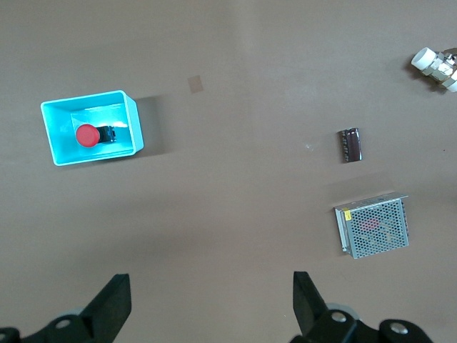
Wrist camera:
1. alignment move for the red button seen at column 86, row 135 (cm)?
left: 22.8 / up: 10.1
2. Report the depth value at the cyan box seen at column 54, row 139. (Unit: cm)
47.4
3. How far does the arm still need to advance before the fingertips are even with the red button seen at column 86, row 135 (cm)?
30.0
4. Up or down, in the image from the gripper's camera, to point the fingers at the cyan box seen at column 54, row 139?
up
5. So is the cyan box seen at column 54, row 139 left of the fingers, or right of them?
left
